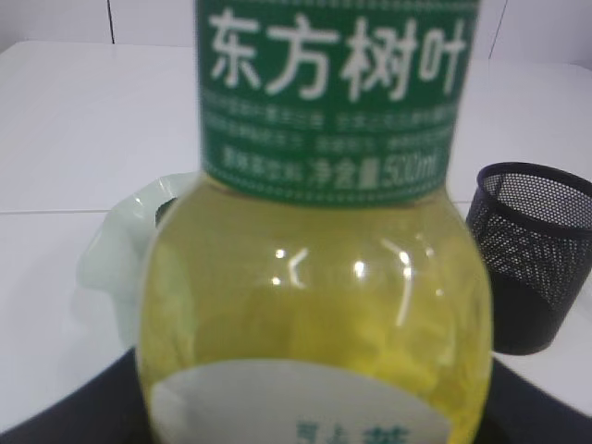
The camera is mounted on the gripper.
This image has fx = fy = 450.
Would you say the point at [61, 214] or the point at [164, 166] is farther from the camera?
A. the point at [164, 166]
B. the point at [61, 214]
A. the point at [164, 166]
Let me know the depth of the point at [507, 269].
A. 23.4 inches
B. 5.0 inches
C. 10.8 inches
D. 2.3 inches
C. 10.8 inches
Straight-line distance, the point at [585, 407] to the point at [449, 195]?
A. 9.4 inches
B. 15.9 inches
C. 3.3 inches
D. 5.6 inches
A. 9.4 inches
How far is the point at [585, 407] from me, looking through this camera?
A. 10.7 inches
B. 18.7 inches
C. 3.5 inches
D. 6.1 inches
A. 10.7 inches
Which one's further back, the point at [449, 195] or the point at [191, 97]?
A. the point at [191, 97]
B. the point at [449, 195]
A. the point at [191, 97]
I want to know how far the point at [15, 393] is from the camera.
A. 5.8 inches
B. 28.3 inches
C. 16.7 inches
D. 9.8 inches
D. 9.8 inches
